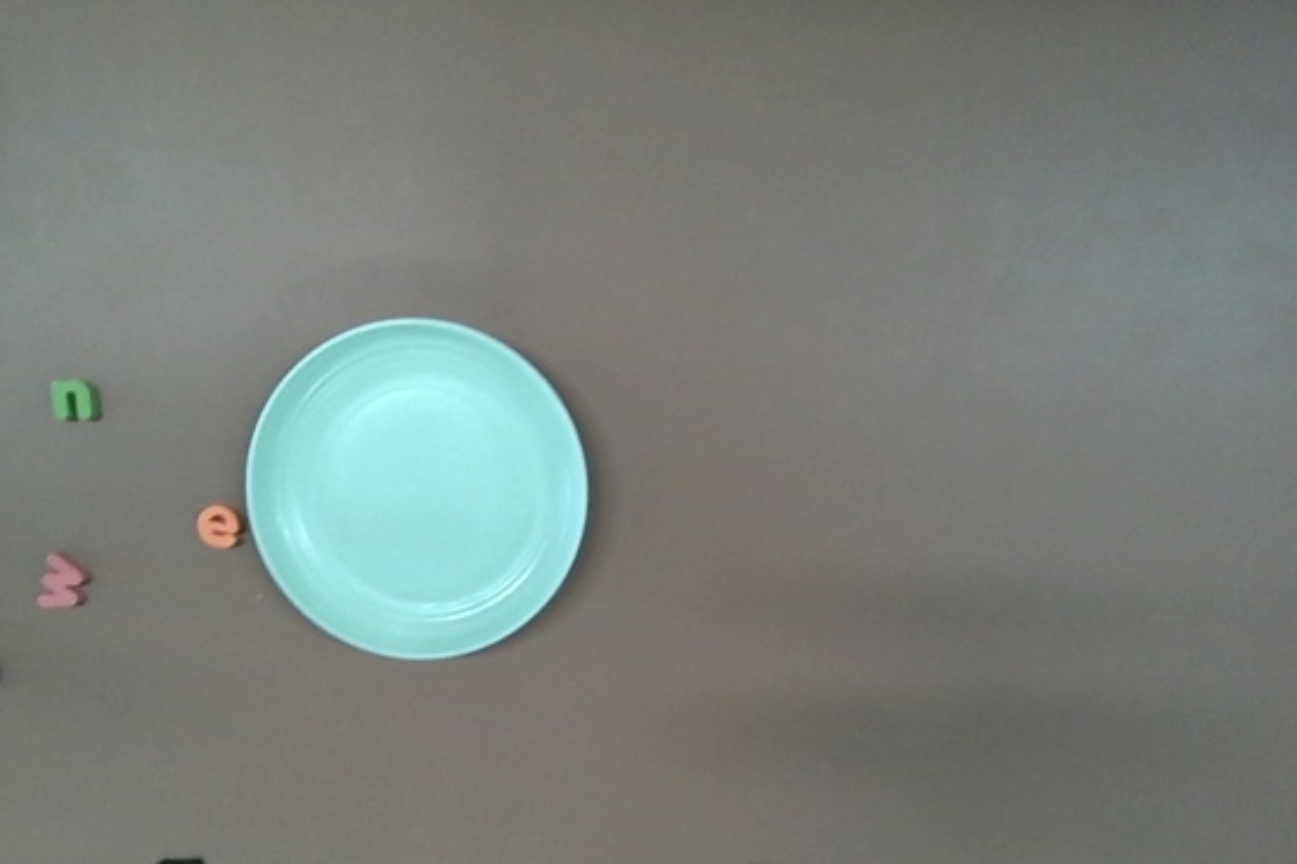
> 0.3 meters wide hole, the round pale mint-green plate pass or not
(Y/N)
Y
